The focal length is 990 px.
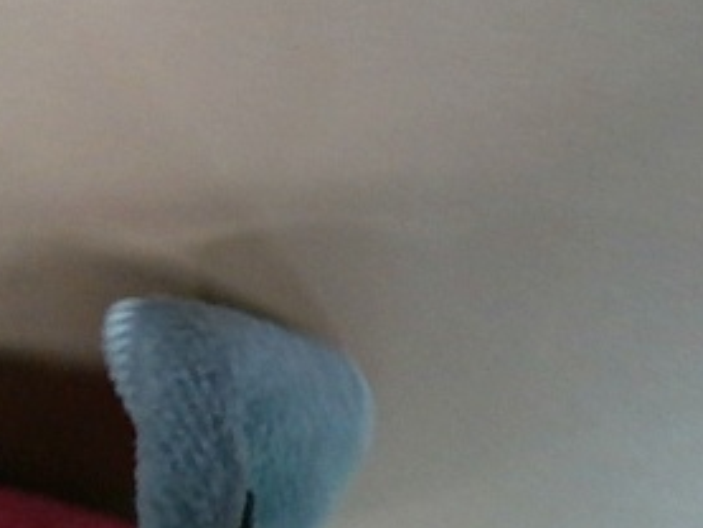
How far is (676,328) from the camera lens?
0.209 metres

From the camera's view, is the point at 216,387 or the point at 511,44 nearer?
the point at 216,387

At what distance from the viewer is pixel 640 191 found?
0.614ft

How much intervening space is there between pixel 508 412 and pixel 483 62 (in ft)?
0.273

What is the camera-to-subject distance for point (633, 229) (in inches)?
7.57

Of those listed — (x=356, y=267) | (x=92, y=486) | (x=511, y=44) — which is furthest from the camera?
(x=92, y=486)

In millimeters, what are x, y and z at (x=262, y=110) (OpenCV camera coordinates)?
(-15, -26, 165)

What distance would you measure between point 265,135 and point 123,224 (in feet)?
0.101

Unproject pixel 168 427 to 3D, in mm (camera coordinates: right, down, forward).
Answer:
(-24, 21, 129)

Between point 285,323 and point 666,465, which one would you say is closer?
point 285,323

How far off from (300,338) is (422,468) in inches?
1.99

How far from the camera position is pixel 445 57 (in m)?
0.165

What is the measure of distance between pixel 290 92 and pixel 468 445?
9.6 centimetres

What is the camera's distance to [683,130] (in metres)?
0.181

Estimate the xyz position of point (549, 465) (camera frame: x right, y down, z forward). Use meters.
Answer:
(0.044, 0.045, 0.228)

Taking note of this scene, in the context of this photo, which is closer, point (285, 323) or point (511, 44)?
point (511, 44)

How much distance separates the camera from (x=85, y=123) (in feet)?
0.529

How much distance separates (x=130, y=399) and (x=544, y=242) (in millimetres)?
91

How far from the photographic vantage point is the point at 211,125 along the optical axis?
16.5 cm

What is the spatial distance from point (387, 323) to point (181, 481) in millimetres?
78

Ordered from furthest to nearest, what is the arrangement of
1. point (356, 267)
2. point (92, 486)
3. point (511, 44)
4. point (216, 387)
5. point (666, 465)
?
point (666, 465) > point (92, 486) > point (356, 267) > point (511, 44) > point (216, 387)

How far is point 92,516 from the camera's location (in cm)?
19.8

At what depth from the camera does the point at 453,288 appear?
0.194 meters
